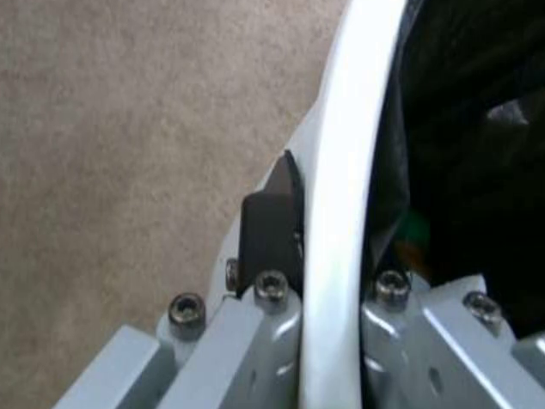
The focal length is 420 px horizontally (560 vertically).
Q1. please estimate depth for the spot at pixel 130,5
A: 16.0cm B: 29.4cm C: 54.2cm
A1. C

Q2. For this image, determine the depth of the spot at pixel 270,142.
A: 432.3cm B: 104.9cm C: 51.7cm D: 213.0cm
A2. C

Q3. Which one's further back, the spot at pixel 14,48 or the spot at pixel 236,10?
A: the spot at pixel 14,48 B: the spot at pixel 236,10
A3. B

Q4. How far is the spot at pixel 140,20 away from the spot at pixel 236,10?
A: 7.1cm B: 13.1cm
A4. B

